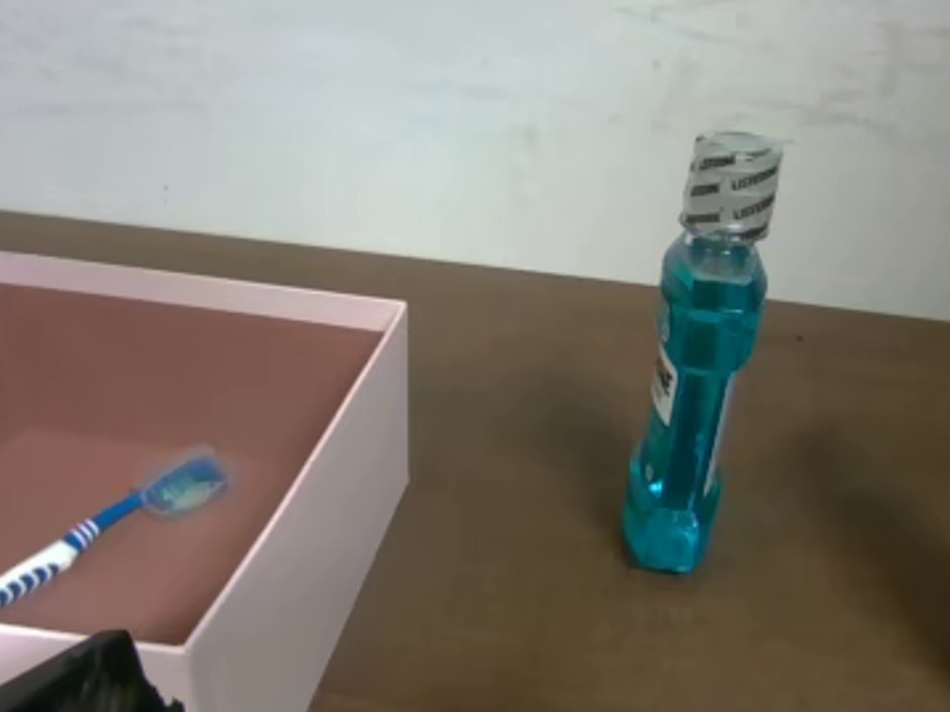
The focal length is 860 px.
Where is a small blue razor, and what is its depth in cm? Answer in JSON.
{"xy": [191, 483], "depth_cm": 37.8}
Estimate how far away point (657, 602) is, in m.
0.35
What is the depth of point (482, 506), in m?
0.39
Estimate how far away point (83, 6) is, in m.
0.58
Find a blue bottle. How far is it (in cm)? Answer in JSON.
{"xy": [710, 271], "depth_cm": 29.9}
